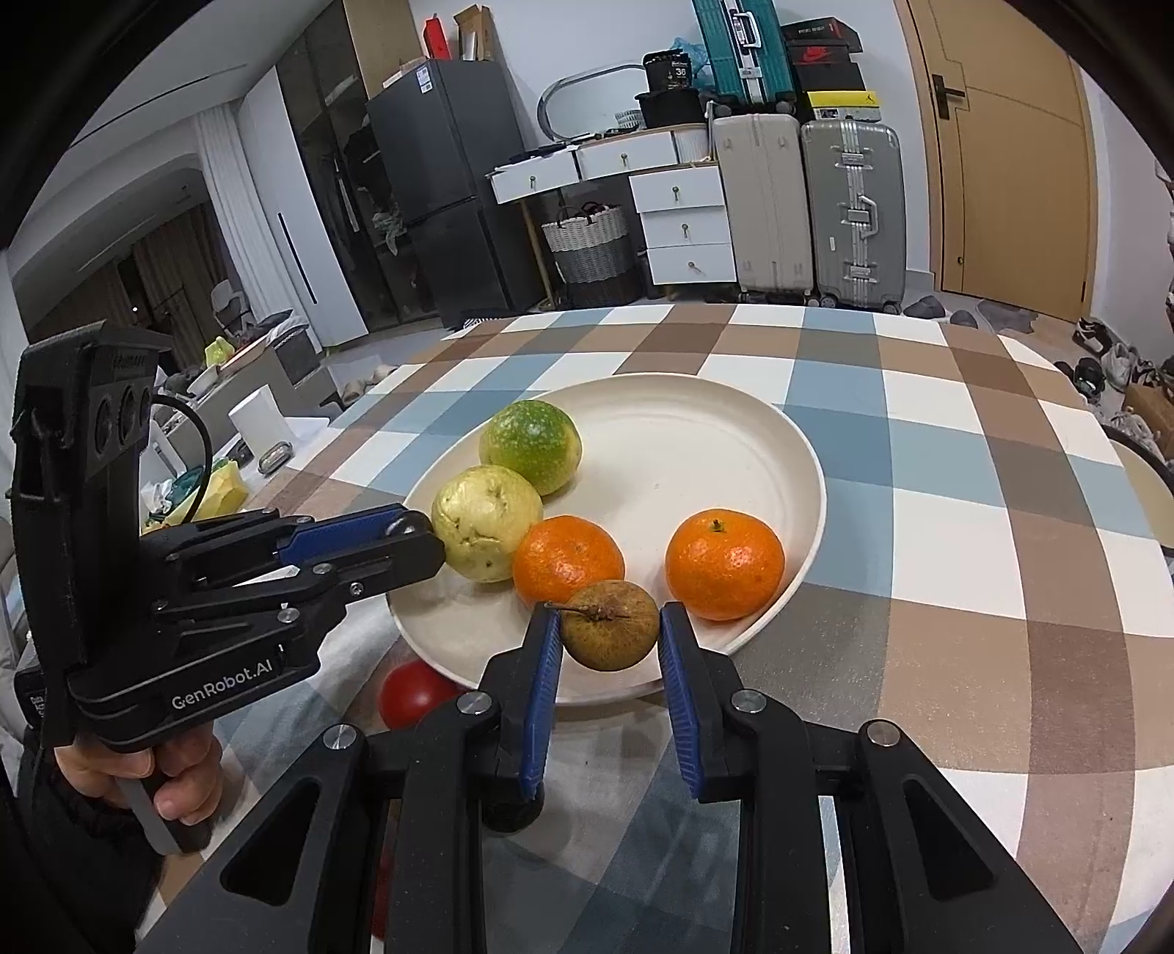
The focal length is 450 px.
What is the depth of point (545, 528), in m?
0.177
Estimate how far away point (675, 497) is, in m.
0.230
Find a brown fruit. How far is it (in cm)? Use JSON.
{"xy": [611, 633], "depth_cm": 12.0}
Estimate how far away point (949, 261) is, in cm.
147.3
